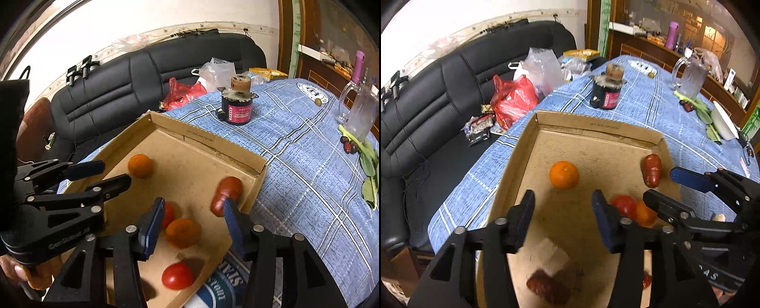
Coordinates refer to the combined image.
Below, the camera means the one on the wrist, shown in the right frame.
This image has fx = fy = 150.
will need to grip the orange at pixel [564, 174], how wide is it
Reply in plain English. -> The orange at pixel [564, 174] is roughly 34 millimeters across.
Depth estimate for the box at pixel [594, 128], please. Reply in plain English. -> In camera coordinates, the box at pixel [594, 128] has a depth of 206 millimeters.
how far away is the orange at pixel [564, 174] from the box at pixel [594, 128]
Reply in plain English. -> Measured point to point, the box at pixel [594, 128] and the orange at pixel [564, 174] are 90 millimeters apart.
